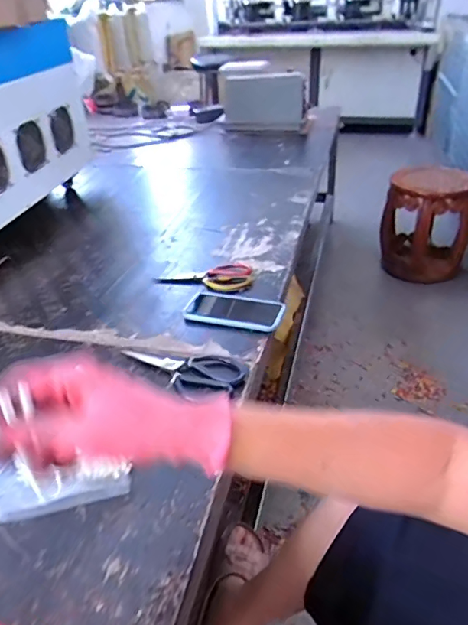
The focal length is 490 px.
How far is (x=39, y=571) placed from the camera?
0.49m

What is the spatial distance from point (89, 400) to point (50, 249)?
90.9 centimetres

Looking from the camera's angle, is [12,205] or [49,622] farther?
[12,205]

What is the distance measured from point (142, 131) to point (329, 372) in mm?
1202

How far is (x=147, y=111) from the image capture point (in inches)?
82.30

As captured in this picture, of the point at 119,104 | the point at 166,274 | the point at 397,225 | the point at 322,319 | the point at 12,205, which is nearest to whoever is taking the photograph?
the point at 166,274

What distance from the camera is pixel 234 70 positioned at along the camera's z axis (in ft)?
5.70

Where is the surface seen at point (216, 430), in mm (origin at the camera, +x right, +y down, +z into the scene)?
(-12, 80, 335)

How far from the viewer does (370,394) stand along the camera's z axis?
55.78 inches

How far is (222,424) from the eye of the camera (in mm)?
339

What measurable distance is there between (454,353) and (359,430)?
4.842ft

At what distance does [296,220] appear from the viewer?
116.3 cm

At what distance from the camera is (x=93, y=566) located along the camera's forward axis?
0.49m

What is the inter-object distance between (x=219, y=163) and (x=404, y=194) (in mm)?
684

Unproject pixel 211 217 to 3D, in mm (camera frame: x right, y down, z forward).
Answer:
(-67, -283, 1465)

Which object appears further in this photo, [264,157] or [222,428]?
[264,157]

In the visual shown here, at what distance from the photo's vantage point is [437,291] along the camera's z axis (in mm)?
1845

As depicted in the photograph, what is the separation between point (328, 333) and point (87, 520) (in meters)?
1.22

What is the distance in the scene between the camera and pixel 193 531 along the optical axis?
0.52 meters

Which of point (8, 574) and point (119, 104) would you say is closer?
point (8, 574)

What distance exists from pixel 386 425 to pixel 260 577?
1.600ft

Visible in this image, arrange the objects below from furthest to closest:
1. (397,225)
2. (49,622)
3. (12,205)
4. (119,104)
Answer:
(119,104)
(397,225)
(12,205)
(49,622)

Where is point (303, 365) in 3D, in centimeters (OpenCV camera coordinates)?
(21.6, 16.4, 152.9)
